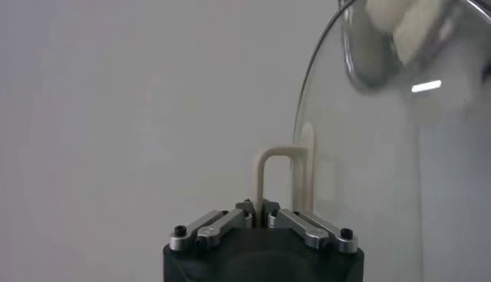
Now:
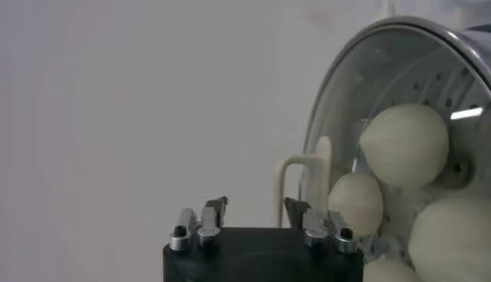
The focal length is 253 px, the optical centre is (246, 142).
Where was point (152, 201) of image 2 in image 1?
[198, 106]
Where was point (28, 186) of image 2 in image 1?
[94, 104]
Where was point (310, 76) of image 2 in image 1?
out of view
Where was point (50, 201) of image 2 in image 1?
[112, 115]
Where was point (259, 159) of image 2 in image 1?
[292, 56]
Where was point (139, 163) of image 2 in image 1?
[183, 73]
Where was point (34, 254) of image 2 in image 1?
[105, 161]
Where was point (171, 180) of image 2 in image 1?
[213, 85]
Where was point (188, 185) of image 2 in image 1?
[228, 87]
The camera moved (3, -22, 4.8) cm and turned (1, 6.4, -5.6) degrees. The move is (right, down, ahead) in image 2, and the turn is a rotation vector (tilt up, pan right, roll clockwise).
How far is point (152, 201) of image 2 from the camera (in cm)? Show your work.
Match in image 1: (198, 106)
Lens distortion: small
Without the rotation = (198, 106) rotated by (-1, -6.4, 5.6) degrees = (172, 104)
Parallax in y = 104 - 201 = -97 px
Pixels from centre = 104 - 142 = -38 px
Depth = (focal length * move down - pixels from centre * move ahead) / parallax = (253 * (-22) - (-38) * 4.8) / (-97) = (-5566 - (-182.4)) / (-97) = -5383.6 / (-97) = 55.5 cm
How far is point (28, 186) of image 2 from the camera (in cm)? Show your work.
Match in image 1: (94, 104)
Lens distortion: small
Without the rotation = (94, 104) rotated by (-1, -6.4, 5.6) degrees = (58, 89)
Parallax in y = 89 - 186 = -97 px
Pixels from centre = 89 - 142 = -53 px
Depth = (focal length * move down - pixels from centre * move ahead) / parallax = (253 * (-22) - (-53) * 4.8) / (-97) = (-5566 - (-254.4)) / (-97) = -5311.6 / (-97) = 54.8 cm
